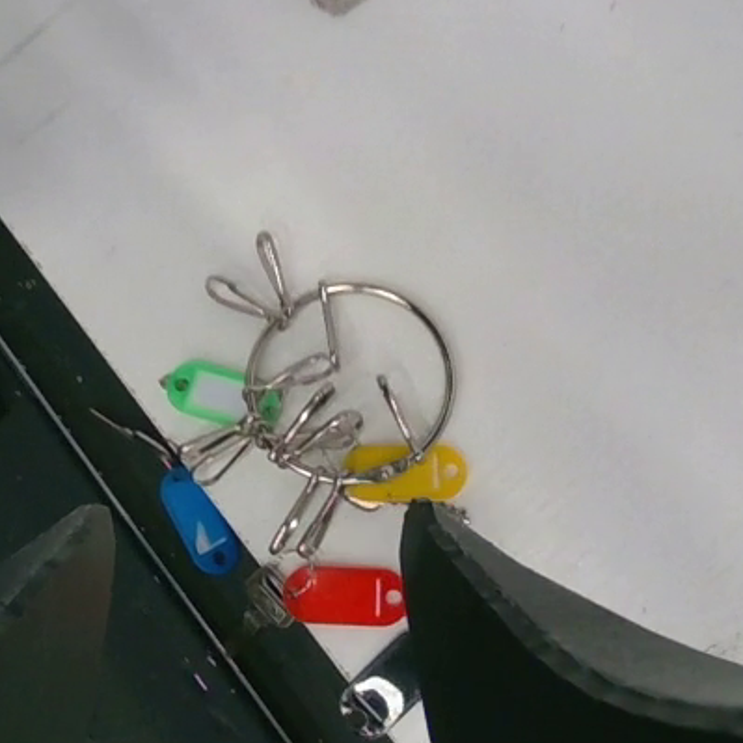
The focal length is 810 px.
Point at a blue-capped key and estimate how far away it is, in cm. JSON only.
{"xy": [209, 535], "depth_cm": 33.2}
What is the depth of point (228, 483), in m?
0.331
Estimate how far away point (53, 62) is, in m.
0.375
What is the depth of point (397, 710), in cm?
30.5
